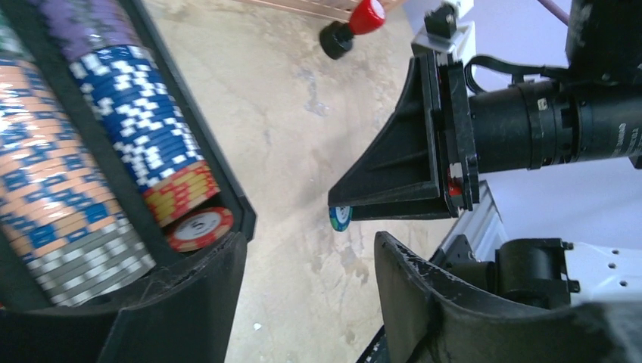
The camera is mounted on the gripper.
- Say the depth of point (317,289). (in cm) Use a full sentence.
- From the lens, point (317,289) is about 30.2 cm away.
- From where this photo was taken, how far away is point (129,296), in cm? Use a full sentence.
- Point (129,296) lies at roughly 7.5 cm from the camera.
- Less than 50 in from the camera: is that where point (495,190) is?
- yes
